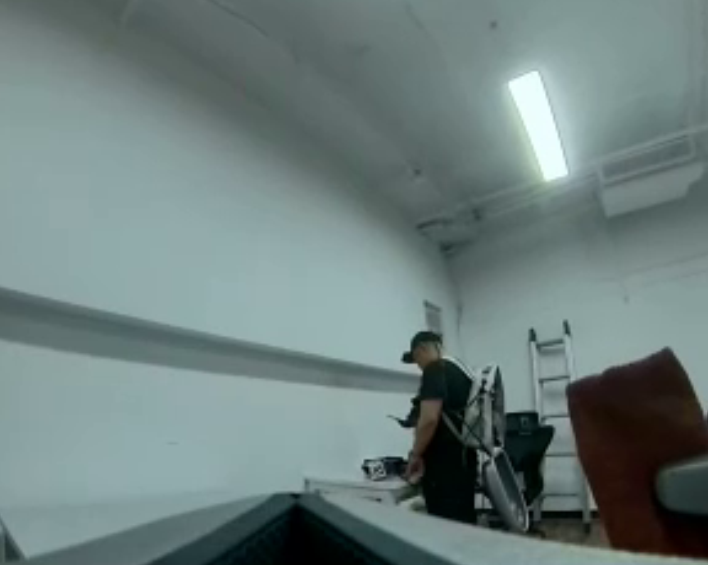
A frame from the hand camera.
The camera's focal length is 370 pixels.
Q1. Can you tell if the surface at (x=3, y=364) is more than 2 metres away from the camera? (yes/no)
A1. No.

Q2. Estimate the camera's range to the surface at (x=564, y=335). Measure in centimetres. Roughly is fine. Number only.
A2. 352

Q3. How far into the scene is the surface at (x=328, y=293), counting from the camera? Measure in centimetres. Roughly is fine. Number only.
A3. 232

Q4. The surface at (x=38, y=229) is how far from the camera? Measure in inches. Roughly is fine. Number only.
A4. 39

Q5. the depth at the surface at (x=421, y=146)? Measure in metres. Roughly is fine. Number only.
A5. 3.09

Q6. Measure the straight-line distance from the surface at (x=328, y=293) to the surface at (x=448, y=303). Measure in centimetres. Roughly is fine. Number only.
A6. 221

